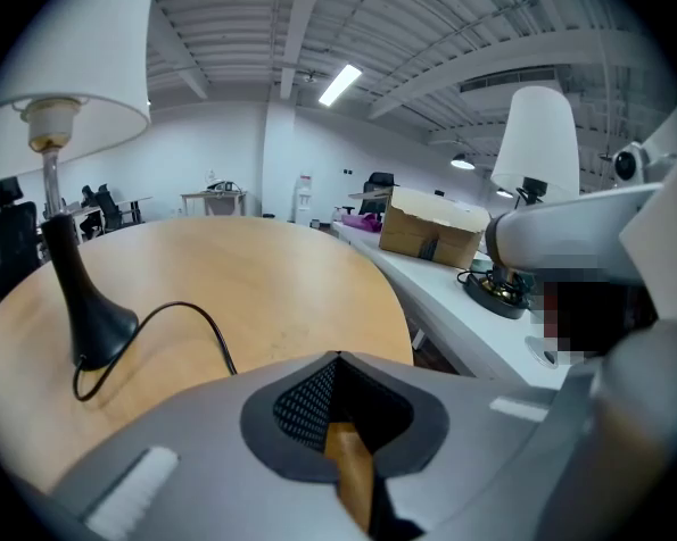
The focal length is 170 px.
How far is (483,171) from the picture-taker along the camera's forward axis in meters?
4.593

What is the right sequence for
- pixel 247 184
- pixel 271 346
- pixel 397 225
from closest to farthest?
pixel 271 346, pixel 397 225, pixel 247 184

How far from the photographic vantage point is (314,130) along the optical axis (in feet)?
9.818

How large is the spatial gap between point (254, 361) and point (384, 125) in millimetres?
4882

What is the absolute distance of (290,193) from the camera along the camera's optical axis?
343.0 centimetres

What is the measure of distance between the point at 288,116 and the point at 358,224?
362.7 centimetres

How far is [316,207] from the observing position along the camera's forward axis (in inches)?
151.58

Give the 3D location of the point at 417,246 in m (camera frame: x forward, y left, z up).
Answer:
(0.406, -0.197, 0.061)

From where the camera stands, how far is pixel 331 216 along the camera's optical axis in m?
4.073

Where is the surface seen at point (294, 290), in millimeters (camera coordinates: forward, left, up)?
(248, 66, -30)

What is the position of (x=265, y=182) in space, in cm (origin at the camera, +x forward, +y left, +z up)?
(311.4, 149.2, 181.0)

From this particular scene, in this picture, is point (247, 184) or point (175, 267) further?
point (247, 184)

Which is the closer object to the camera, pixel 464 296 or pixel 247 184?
pixel 464 296

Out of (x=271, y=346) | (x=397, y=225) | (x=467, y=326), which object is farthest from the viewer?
(x=397, y=225)

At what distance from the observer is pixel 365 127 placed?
322.5 centimetres

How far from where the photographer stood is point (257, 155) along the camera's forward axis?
9.503 feet

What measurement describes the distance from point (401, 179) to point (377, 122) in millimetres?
1555

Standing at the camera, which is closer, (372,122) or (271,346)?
(271,346)

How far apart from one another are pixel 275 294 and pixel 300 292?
1.42 inches

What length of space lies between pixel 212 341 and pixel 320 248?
1.083 feet

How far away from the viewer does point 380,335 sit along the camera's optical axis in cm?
18.9

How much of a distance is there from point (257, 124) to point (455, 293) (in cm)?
417.3

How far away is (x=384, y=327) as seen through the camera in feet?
0.661
